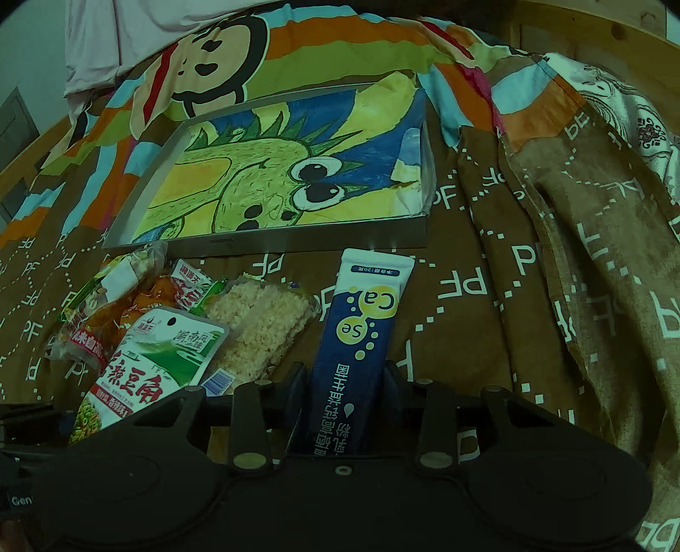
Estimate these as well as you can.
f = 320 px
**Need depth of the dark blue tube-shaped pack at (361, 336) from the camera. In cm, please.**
The depth of the dark blue tube-shaped pack at (361, 336) is 14.7cm.

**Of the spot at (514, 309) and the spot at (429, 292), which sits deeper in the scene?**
Out of the spot at (514, 309) and the spot at (429, 292), the one further from the camera is the spot at (429, 292).

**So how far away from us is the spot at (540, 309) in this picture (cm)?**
Seen from the camera, the spot at (540, 309) lies at a depth of 15.1cm.

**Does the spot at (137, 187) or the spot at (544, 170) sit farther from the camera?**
Between the spot at (544, 170) and the spot at (137, 187), the one that lies farther from the camera is the spot at (137, 187).

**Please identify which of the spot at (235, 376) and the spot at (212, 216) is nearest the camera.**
From the camera's viewpoint, the closer of the spot at (235, 376) and the spot at (212, 216) is the spot at (235, 376).

